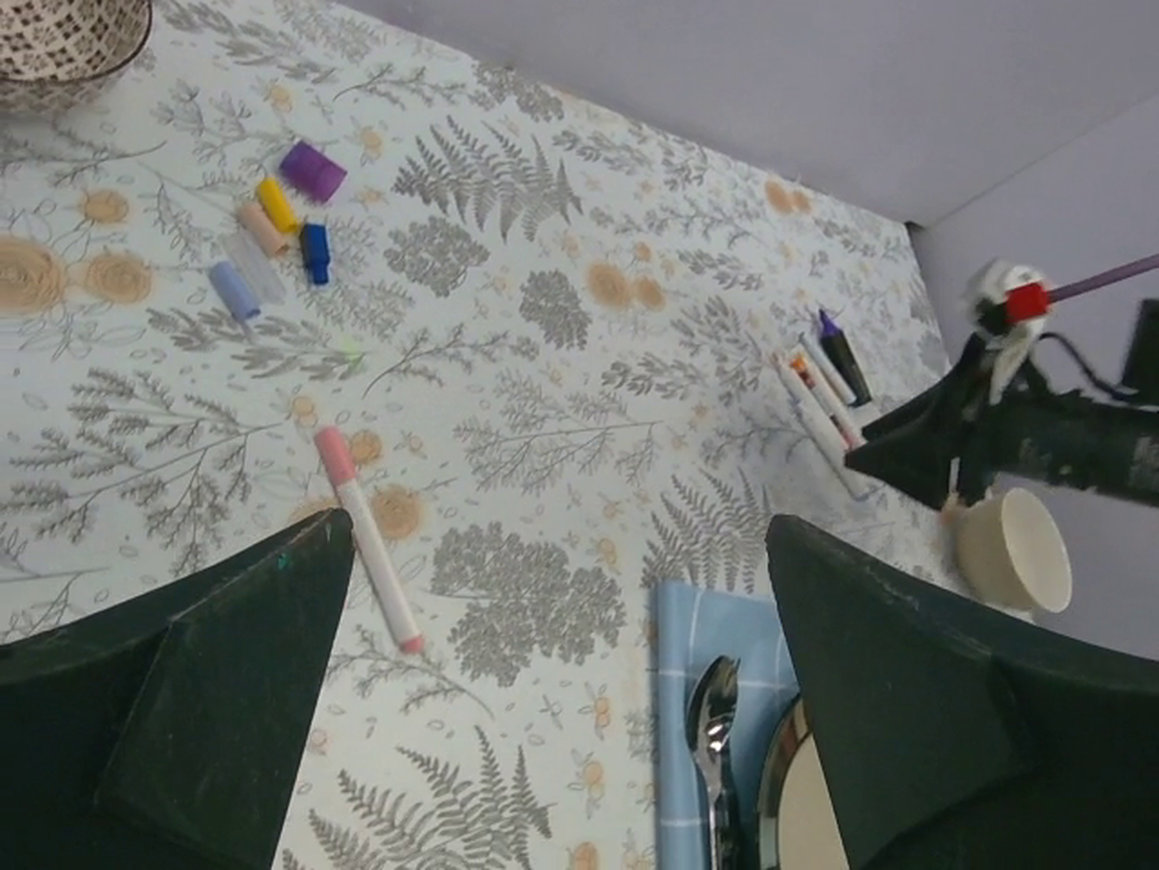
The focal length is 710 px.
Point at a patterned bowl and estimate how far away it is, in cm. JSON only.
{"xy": [66, 49], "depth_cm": 34.8}
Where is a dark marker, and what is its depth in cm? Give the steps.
Location: (835, 345)
Opposite edges: (820, 315), (864, 402)
Apparent size = sqrt((864 - 820)^2 + (402 - 315)^2) = 97 px
Real size: about 9.3 cm
Distance = focal length * real size / apparent size = 710 * 9.3 / 97 = 68.1 cm
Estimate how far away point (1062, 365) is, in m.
0.77
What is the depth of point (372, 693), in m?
0.34
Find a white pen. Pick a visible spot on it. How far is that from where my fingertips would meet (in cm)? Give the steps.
Where the fingertips would meet: pixel (558, 527), depth: about 14.9 cm
White pen: pixel (332, 444), depth: about 36.7 cm
Ahead = object depth - fingertip depth = 36.7 - 14.9 = 21.8 cm
Right of the fingertips: about -11.9 cm
Down from the fingertips: about -1.6 cm
Straight-line distance = sqrt(ahead^2 + right^2 + down^2) = sqrt(21.8^2 + (-11.9)^2 + (-1.6)^2) = 24.9 cm
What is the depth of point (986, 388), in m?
0.43
